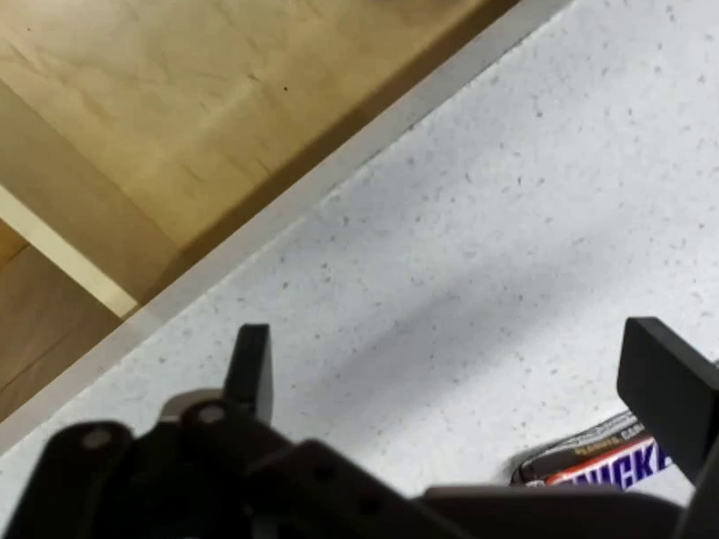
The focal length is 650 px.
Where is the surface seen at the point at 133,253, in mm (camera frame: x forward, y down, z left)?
(335, -8, 118)

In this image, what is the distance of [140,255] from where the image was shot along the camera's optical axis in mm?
341

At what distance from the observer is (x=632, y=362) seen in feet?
0.523

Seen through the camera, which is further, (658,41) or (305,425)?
(305,425)

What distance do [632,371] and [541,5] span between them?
13.1 cm

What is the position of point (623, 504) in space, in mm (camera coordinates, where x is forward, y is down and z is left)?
(96, 34, -38)

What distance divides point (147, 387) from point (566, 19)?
0.197 m

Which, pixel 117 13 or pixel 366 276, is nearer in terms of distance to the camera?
pixel 366 276

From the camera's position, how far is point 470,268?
0.251 meters

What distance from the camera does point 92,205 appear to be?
333 millimetres

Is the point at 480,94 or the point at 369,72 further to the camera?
the point at 369,72

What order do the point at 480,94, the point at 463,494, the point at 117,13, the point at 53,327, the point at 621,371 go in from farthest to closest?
the point at 53,327 → the point at 117,13 → the point at 480,94 → the point at 621,371 → the point at 463,494

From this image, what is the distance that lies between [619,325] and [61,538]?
24.3 cm

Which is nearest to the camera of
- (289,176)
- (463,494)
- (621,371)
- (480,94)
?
(463,494)

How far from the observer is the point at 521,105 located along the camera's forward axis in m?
0.226

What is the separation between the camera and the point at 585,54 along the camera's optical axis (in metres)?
0.222

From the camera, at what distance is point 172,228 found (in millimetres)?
381

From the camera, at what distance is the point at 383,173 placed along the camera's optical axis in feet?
0.744

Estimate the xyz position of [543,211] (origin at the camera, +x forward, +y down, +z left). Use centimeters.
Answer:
(24.7, -2.2, -6.8)

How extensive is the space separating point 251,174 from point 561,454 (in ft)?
0.727

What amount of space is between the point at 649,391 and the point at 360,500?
91 millimetres

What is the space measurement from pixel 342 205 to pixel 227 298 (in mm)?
54

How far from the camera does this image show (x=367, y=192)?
229mm
